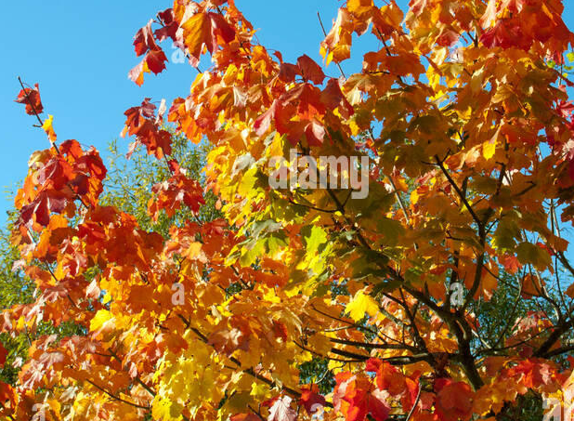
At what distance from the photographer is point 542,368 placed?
4101mm

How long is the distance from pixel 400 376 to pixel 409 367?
108cm

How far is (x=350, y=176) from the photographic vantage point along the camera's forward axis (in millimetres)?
3857

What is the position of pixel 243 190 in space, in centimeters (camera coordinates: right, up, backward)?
(-20, 9, -401)

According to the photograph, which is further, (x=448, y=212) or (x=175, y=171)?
(x=175, y=171)

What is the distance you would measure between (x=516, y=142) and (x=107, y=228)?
6.95ft

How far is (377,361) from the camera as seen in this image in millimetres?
4417

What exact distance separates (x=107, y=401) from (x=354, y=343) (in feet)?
5.21

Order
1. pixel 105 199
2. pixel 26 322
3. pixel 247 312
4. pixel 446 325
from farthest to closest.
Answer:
1. pixel 105 199
2. pixel 446 325
3. pixel 26 322
4. pixel 247 312

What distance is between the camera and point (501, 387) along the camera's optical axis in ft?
14.0

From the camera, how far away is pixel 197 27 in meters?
4.37

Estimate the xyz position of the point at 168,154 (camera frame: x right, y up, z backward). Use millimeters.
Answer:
(-747, 353, -5589)

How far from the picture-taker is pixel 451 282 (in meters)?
5.39

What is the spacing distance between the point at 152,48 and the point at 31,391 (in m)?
2.04

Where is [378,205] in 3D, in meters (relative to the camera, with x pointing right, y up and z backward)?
(0.41, 0.02, -3.87)

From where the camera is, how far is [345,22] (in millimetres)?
4407

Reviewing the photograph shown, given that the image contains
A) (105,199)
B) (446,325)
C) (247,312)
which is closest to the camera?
(247,312)

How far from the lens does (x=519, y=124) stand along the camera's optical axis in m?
3.95

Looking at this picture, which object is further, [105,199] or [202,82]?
[105,199]

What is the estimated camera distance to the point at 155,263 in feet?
15.4

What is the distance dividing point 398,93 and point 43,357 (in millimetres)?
2232

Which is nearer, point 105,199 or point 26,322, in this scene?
point 26,322

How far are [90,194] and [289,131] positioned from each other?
4.67 feet
